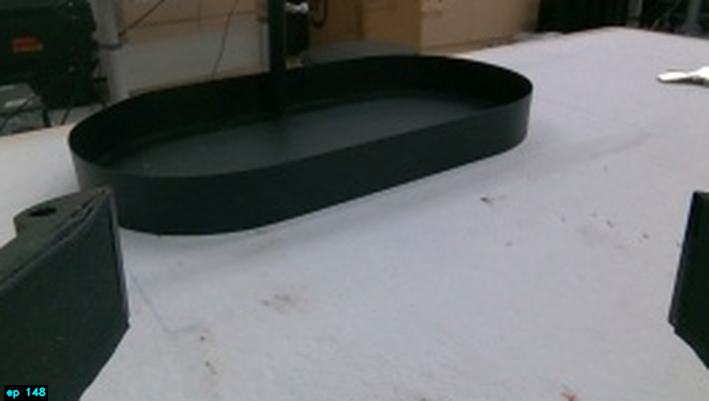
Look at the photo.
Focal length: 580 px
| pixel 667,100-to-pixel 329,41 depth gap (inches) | 77.2 |
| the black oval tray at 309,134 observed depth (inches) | 15.2 |
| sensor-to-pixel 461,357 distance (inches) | 7.7 |
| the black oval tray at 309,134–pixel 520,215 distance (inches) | 6.3 |
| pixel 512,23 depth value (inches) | 132.0 |
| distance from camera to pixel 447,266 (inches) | 9.6 |
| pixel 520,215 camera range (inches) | 11.2 |
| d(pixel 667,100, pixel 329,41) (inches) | 81.7 |
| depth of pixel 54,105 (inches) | 100.1 |
